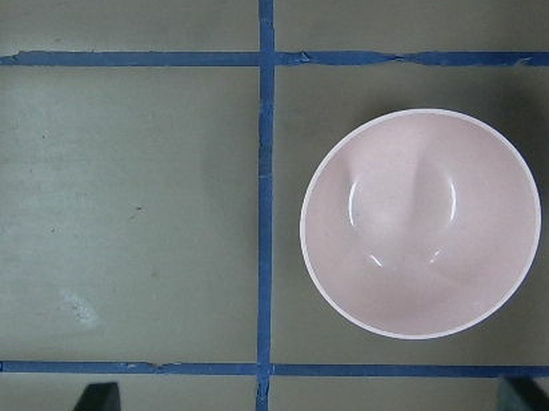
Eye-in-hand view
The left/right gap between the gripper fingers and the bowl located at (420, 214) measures 4.1 inches to the right.
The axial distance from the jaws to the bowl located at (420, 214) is 11.4 inches.
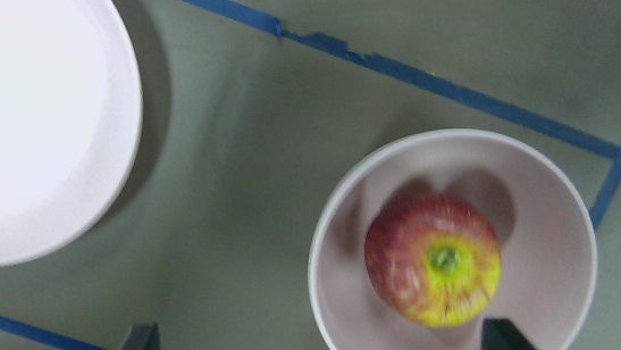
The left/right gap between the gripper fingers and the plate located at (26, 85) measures 6.3 inches to the left.
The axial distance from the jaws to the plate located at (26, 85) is 6.4 inches.
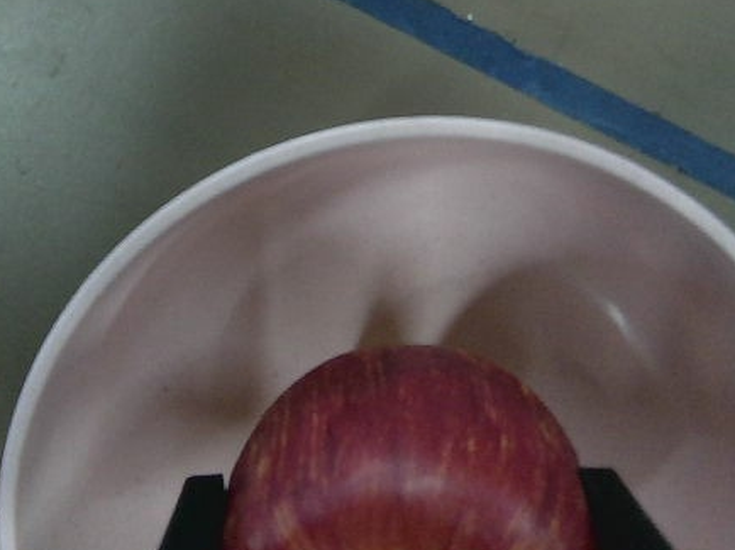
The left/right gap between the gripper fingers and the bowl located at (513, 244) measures 1.3 inches to the right.
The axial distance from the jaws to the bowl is 1.6 inches.
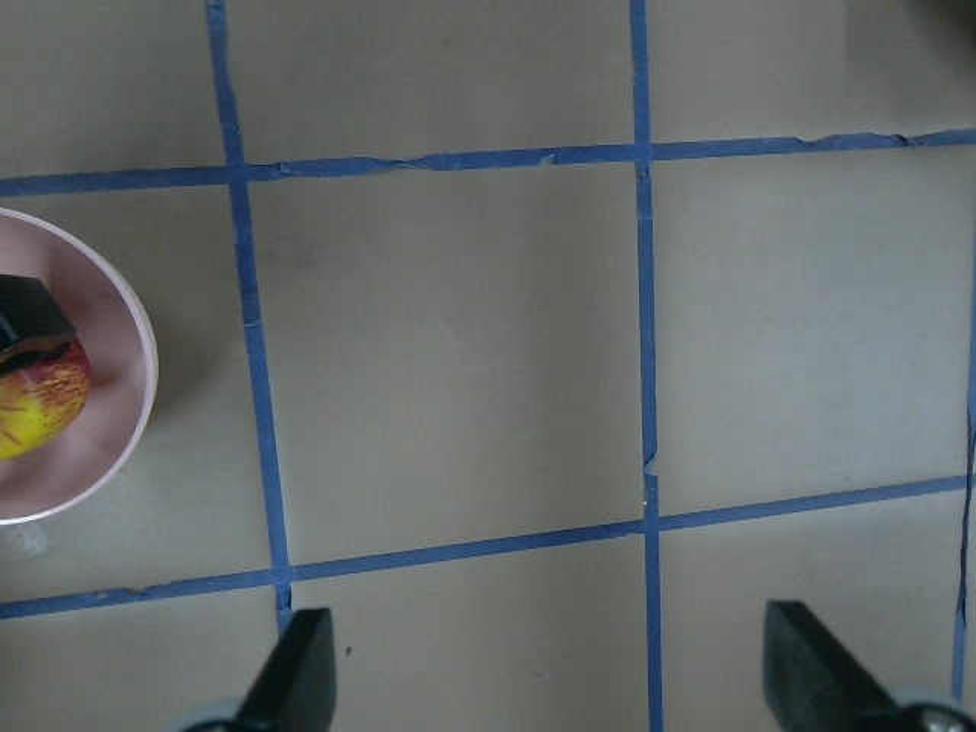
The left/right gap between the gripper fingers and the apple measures 8.8 inches to the left.
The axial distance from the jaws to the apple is 6.8 inches.
